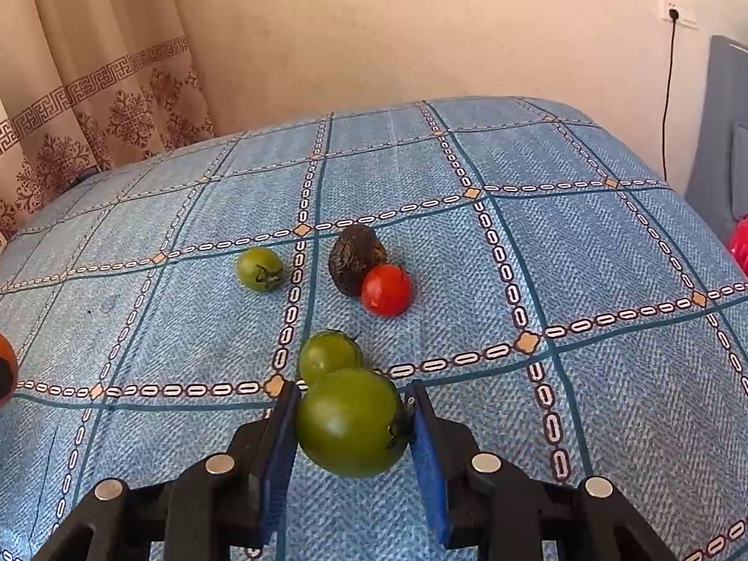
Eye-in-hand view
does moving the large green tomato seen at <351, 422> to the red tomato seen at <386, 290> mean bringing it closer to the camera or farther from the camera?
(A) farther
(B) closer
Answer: A
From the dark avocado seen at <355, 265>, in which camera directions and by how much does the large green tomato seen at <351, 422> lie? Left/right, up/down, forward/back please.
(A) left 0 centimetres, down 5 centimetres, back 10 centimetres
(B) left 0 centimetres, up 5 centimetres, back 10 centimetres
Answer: A
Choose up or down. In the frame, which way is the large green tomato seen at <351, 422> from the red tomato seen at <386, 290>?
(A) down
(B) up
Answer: A
